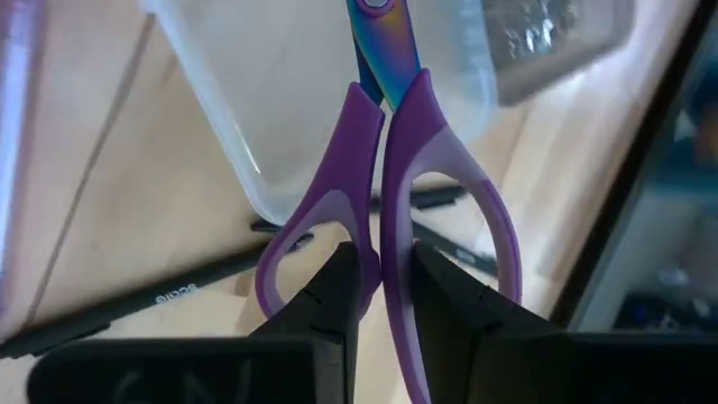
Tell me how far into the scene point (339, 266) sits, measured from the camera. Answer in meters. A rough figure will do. 0.09 m
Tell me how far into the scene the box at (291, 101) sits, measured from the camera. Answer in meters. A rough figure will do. 0.18 m
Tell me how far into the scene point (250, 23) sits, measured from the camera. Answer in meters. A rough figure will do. 0.17 m
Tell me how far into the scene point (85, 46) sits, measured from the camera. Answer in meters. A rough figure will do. 0.15 m
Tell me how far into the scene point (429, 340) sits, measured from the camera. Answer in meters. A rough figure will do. 0.08 m
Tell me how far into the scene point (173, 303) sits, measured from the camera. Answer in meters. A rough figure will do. 0.18 m
